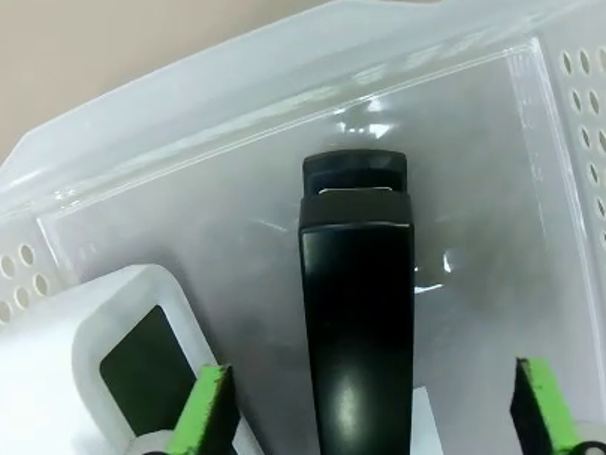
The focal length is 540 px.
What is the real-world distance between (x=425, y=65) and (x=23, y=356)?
0.483ft

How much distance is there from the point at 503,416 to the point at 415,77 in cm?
13.5

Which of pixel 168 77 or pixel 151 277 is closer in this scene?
pixel 168 77

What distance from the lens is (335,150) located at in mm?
159

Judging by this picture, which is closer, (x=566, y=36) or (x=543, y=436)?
(x=543, y=436)

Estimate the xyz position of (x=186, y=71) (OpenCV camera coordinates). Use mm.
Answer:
(-23, -30, 101)

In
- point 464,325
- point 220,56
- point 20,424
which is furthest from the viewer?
point 464,325

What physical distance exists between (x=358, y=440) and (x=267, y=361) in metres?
0.055

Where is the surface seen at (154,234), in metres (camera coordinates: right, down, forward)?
(-0.053, 0.003, 0.189)

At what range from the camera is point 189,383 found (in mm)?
171

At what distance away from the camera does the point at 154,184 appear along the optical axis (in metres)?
0.184

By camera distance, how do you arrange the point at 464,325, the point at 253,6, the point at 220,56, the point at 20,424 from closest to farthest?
the point at 220,56 → the point at 20,424 → the point at 253,6 → the point at 464,325

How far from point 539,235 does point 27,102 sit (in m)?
0.193

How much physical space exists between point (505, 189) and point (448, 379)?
0.246 ft

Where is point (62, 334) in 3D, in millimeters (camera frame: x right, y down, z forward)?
(-62, 28, 128)

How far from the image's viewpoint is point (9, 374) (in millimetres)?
129

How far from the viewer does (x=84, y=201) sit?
188 millimetres

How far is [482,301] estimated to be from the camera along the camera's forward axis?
18.6 centimetres

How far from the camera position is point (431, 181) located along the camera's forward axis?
6.93 inches

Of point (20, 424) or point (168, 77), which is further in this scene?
point (20, 424)

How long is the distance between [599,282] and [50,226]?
0.206 meters

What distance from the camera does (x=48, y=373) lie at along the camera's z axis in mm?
127

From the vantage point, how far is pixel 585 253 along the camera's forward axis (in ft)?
0.579
